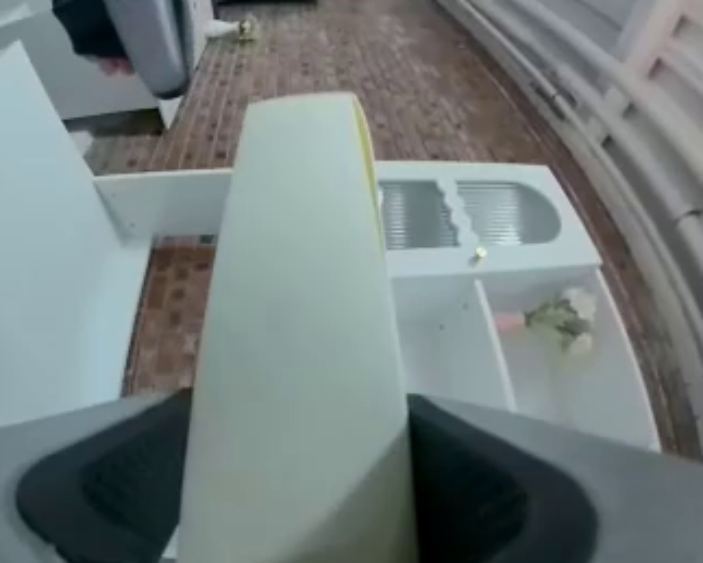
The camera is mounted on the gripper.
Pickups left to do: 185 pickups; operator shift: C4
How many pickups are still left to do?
185 pickups
checking depth order, the small plant at x=556, y=318 or the point at x=144, y=122 nearer the camera?
The small plant at x=556, y=318
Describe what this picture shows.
A gripper holds a pale, flat-faced object with a yellow edge in front of white furniture with open compartments, on a floor with a brown brick pattern.
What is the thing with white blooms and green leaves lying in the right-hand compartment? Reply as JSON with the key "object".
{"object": "bouquet of flowers"}
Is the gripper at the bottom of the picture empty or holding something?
It is holding something between its jaws.
Which of the two, the point at x=133, y=242 or the point at x=251, y=318, is further from the camera?
The point at x=133, y=242
How far from the camera would you say the point at x=425, y=205 is? Round it.
0.70 m
